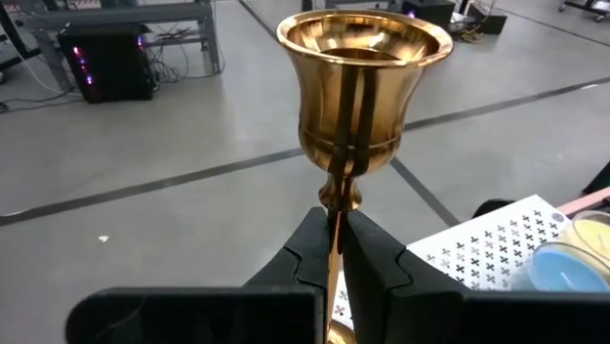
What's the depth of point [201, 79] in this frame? 2922 mm
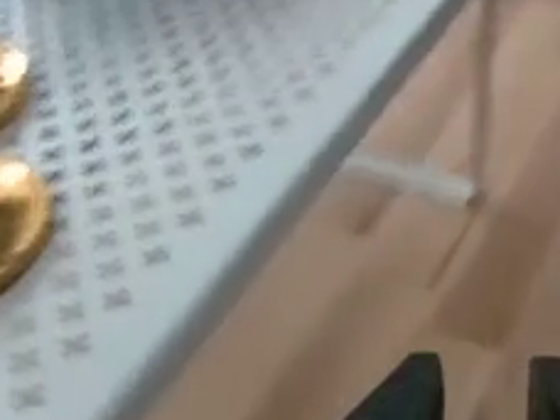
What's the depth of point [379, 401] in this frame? 87 mm
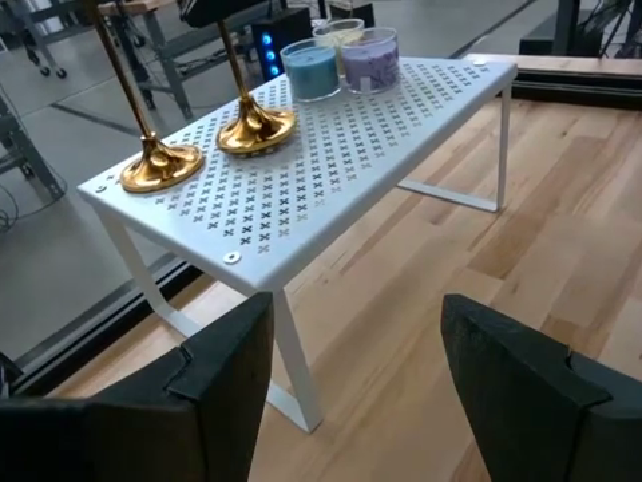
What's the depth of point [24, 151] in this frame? 2797 mm
